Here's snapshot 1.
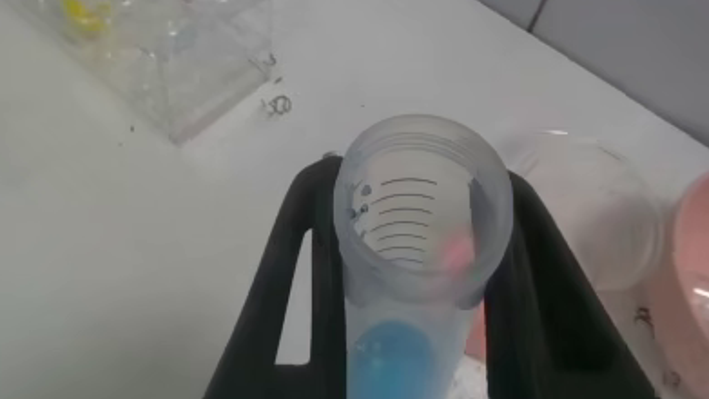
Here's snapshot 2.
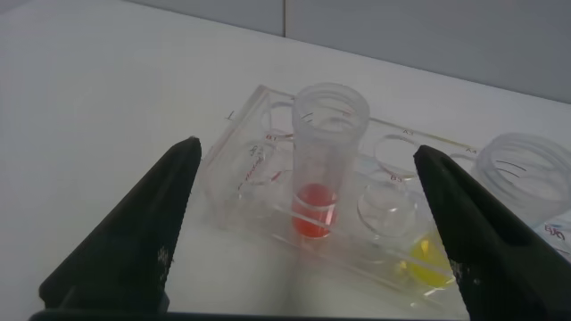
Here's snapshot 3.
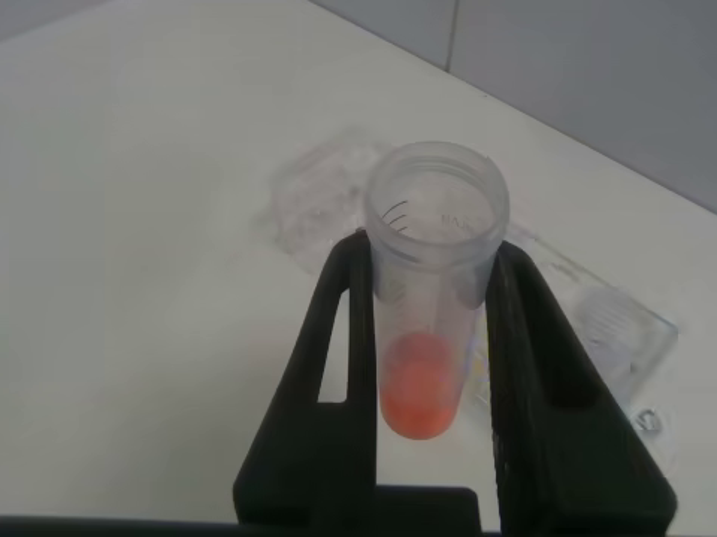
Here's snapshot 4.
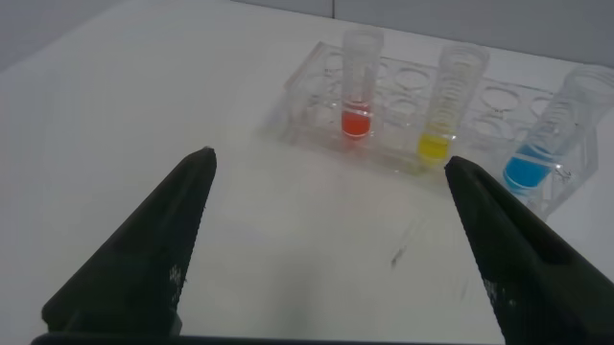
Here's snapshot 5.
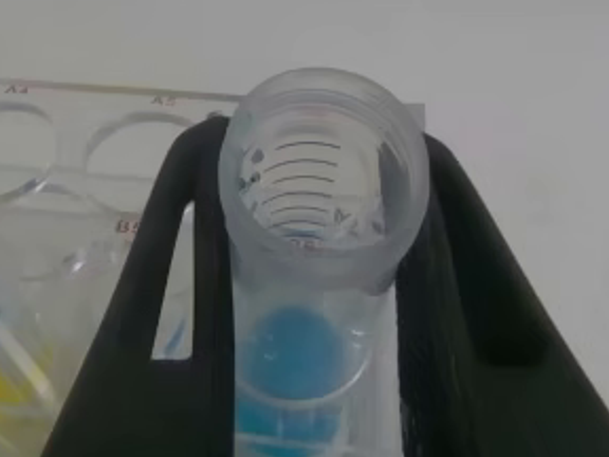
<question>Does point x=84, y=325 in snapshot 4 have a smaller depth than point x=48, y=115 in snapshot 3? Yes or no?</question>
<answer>yes</answer>
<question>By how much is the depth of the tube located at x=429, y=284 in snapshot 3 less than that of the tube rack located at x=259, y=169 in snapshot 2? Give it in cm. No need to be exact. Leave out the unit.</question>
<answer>14</answer>
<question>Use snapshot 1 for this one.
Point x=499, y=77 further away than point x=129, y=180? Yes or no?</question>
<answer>yes</answer>
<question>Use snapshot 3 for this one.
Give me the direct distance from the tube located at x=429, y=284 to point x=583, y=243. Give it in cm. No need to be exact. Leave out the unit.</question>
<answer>29</answer>
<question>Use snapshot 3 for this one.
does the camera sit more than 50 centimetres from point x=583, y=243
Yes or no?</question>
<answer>no</answer>
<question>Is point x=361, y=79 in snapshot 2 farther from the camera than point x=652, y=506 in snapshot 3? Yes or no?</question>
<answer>yes</answer>
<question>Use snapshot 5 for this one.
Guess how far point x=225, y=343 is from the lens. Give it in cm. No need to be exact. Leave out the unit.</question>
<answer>9</answer>
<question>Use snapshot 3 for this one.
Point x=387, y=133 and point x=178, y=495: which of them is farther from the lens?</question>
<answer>point x=387, y=133</answer>
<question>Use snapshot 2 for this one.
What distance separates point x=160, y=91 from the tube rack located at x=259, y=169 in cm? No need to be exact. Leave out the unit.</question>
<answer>16</answer>
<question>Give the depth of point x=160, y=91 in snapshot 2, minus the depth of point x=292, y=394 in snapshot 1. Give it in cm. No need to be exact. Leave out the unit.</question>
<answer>25</answer>
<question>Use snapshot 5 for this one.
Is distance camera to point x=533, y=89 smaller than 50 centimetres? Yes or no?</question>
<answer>yes</answer>
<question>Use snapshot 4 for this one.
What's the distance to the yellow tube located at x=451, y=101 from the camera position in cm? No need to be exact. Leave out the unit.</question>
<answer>23</answer>
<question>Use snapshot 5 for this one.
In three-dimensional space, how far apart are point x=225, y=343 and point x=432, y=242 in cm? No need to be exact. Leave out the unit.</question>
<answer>3</answer>
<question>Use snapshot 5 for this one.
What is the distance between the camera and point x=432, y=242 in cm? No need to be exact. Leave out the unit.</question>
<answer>10</answer>
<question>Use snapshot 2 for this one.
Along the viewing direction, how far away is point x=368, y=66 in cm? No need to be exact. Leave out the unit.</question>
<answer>34</answer>
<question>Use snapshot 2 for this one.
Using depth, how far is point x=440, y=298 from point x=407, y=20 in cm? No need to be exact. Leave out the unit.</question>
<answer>27</answer>
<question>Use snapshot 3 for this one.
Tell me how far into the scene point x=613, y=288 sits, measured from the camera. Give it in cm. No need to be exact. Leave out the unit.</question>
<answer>33</answer>
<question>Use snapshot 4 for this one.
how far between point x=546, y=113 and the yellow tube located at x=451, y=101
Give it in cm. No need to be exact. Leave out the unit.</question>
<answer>6</answer>
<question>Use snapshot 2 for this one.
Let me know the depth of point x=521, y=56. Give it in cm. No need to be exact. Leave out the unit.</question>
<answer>28</answer>
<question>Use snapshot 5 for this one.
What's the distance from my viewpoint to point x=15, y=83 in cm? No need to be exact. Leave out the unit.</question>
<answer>26</answer>
